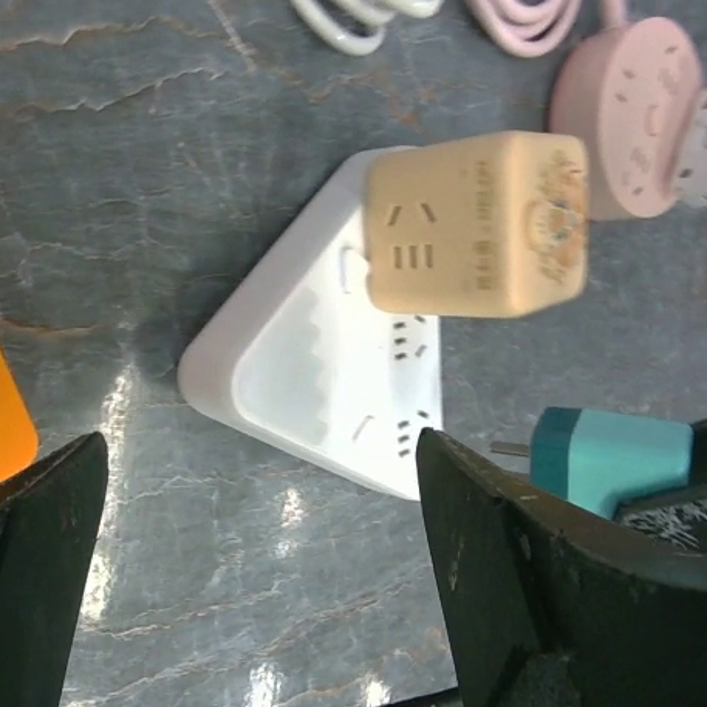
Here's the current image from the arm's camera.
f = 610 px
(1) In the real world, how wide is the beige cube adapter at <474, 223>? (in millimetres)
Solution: 76 millimetres.
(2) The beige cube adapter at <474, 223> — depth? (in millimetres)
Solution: 188 millimetres.
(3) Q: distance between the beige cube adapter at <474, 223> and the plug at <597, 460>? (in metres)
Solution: 0.083 metres.
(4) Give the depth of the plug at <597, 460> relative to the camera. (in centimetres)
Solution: 18.8 centimetres.
